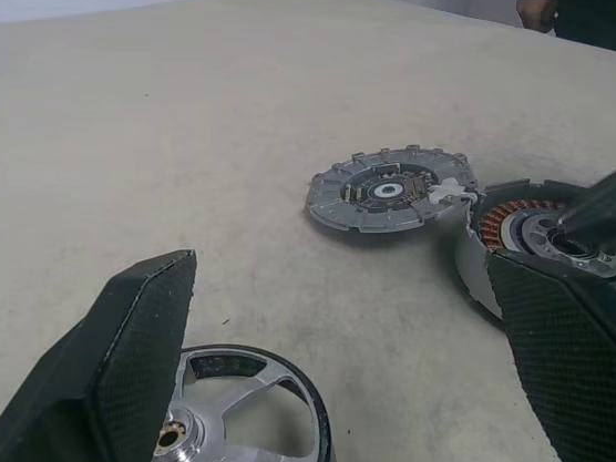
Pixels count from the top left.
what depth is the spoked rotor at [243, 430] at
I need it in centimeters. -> 13.4
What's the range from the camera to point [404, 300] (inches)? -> 7.1
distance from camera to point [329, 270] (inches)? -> 7.6
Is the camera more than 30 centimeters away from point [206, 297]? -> no
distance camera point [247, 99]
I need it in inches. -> 13.3
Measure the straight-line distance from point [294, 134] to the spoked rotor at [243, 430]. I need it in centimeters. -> 20.3
